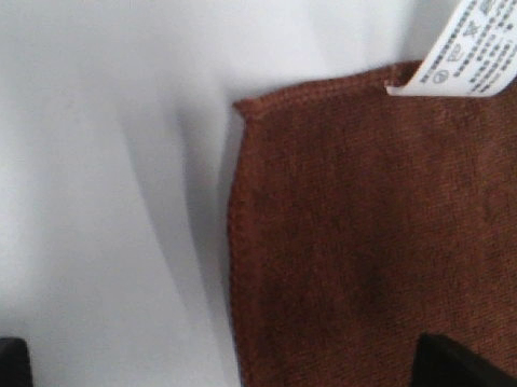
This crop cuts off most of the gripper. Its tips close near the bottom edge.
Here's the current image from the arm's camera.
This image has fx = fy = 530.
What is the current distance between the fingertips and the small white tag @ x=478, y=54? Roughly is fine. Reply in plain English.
The gap between the jaw tips and the small white tag @ x=478, y=54 is about 0.10 meters.
